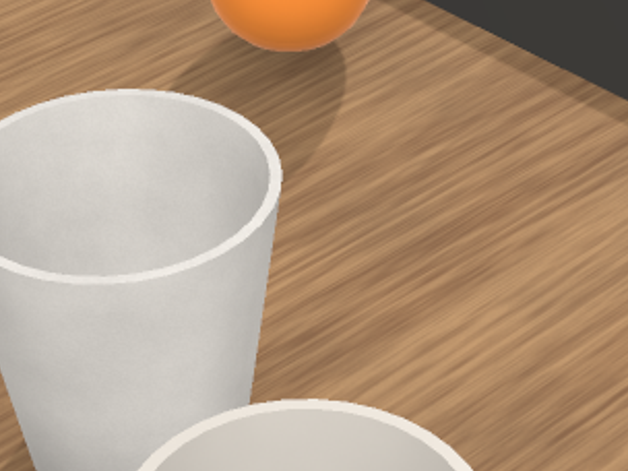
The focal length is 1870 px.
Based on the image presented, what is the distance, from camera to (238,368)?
0.475m

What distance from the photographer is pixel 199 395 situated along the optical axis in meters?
0.466

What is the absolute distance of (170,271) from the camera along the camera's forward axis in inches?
17.00

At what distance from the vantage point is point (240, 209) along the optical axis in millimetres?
490

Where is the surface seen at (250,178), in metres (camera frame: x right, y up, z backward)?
(-0.016, 0.015, -0.481)

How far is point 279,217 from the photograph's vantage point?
59.6cm

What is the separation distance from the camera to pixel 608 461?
0.504m

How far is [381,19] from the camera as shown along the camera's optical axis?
27.35 inches

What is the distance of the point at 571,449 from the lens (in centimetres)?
50.8
